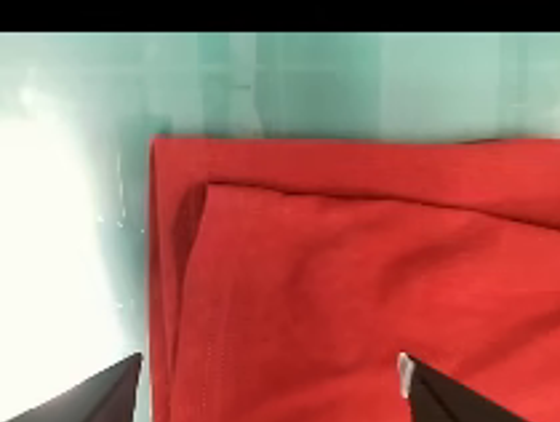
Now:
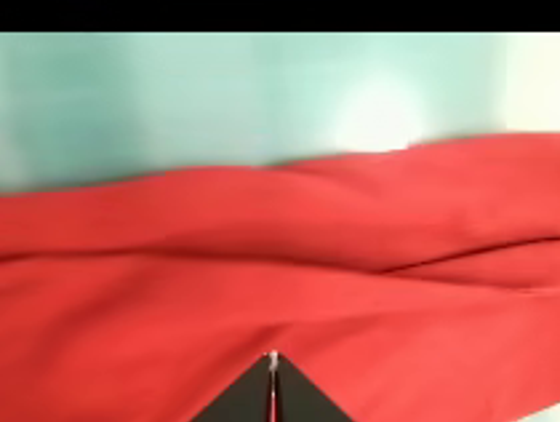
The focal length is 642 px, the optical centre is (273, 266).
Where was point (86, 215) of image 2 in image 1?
[434, 170]
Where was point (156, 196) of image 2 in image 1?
[497, 163]
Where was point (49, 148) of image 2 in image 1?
[415, 106]
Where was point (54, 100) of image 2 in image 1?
[428, 64]
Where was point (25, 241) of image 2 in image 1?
[380, 184]
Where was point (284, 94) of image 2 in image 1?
out of view
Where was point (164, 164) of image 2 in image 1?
[508, 135]
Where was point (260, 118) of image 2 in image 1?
out of view
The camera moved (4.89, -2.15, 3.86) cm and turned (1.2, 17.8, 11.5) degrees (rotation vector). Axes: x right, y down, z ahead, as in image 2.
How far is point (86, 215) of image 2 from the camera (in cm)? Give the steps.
Same point in image 1: (434, 170)
Lens distortion: small
Without the rotation = (434, 170) rotated by (-1.2, -17.8, -11.5) degrees = (212, 176)
Disparity in x = 212 − 86 = 126 px
Pixels from centre = 212 − 273 = -61 px
Depth = (focal length × move right − pixels from centre × move ahead) ÷ disparity = (642 × 4.89 − (-61) × 3.86) ÷ 126 = (3139.38 − (-235.46)) ÷ 126 = 3374.84 ÷ 126 = 26.8 cm
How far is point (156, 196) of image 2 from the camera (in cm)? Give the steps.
Same point in image 1: (497, 163)
Lens distortion: small
Without the rotation = (497, 163) rotated by (-1.2, -17.8, -11.5) degrees = (268, 161)
Disparity in x = 268 − 156 = 112 px
Pixels from centre = 268 − 273 = -5 px
Depth = (focal length × move right − pixels from centre × move ahead) ÷ disparity = (642 × 4.89 − (-5) × 3.86) ÷ 112 = (3139.38 − (-19.3)) ÷ 112 = 3158.68 ÷ 112 = 28.2 cm
